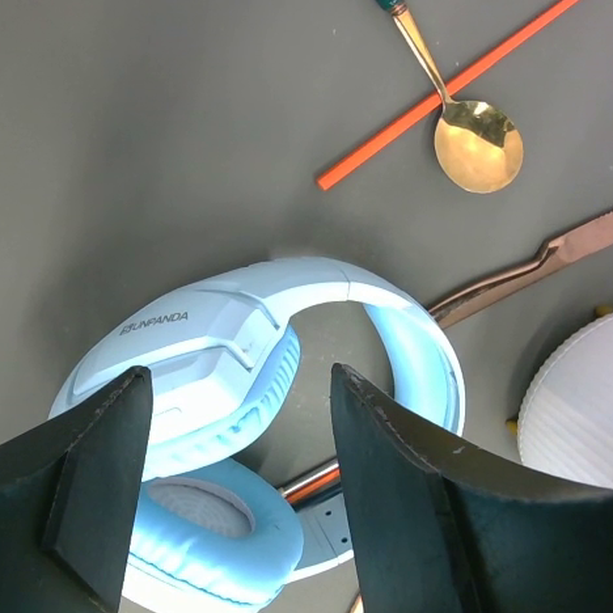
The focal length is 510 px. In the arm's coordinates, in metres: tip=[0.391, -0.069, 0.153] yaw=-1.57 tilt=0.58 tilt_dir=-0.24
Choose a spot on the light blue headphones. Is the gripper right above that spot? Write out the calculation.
Light blue headphones: at (219, 544)
Where the gripper would land: (215, 304)
Gap right in the image ≈ -0.002 m
Gap up in the image ≈ -0.113 m
Image right, in the arm's axes = (cos(yaw), sin(yaw)) = (cos(-1.57), sin(-1.57)) = (0.001, -1.000)
Image up, in the arm's axes = (-sin(yaw), cos(yaw)) = (1.000, 0.001)
Move = gap right * image right + gap up * image up = -0.002 * (0.001, -1.000) + (-0.113) * (1.000, 0.001) = (-0.113, 0.002) m
Goal = tip + move = (0.391, -0.069) + (-0.113, 0.002) = (0.278, -0.067) m
Length of the move = sqrt((-0.113)^2 + 0.002^2) = 0.113 m
Lined up (within 0.02 m)? 0.113 >= 0.02, so no
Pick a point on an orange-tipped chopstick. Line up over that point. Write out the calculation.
Orange-tipped chopstick: at (428, 105)
Where the gripper would land: (215, 304)
Gap right in the image ≈ 0.114 m
Gap up in the image ≈ 0.082 m
Image right, in the arm's axes = (cos(yaw), sin(yaw)) = (cos(-1.57), sin(-1.57)) = (0.001, -1.000)
Image up, in the arm's axes = (-sin(yaw), cos(yaw)) = (1.000, 0.001)
Move = gap right * image right + gap up * image up = 0.114 * (0.001, -1.000) + 0.082 * (1.000, 0.001) = (0.082, -0.114) m
Goal = tip + move = (0.391, -0.069) + (0.082, -0.114) = (0.473, -0.183) m
Length of the move = sqrt(0.082^2 + (-0.114)^2) = 0.140 m
Already lined up (within 0.02 m)? 0.140 >= 0.02, so no
